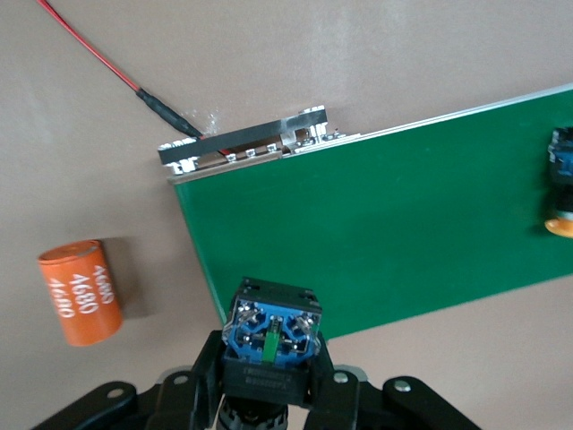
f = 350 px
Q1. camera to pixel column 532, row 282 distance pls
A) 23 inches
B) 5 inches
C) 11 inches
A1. C

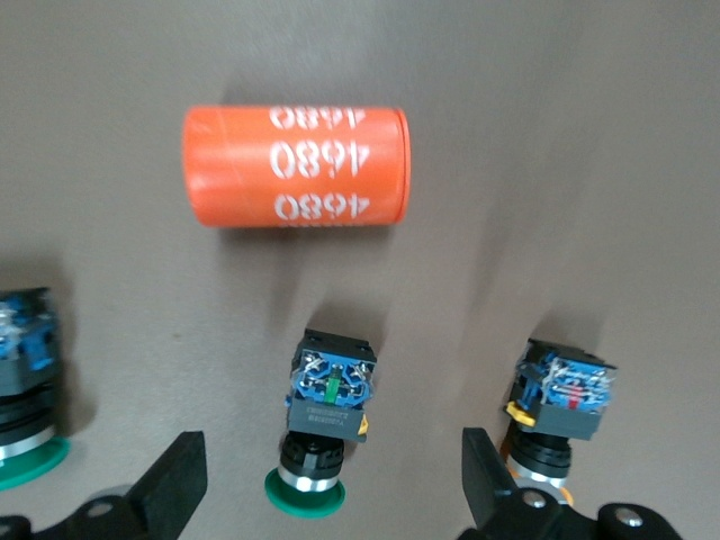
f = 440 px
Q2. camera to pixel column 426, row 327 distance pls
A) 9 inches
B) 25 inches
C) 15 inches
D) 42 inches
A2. A

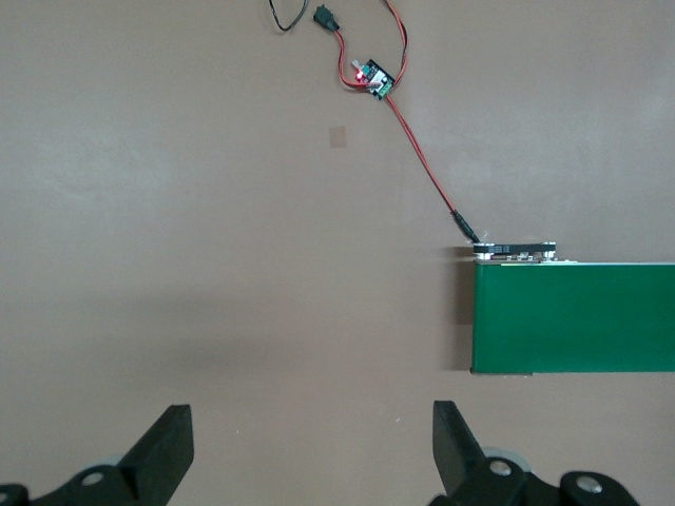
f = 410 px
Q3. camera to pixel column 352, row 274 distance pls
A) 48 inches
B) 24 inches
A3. B

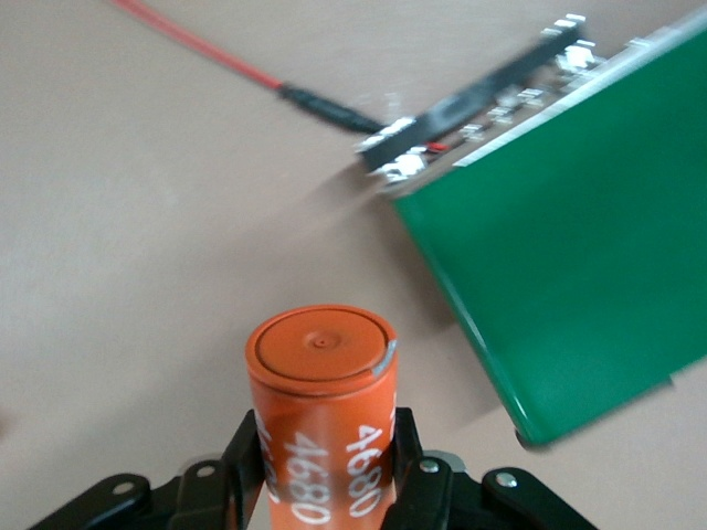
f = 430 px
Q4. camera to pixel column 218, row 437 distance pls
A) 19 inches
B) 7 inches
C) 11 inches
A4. C

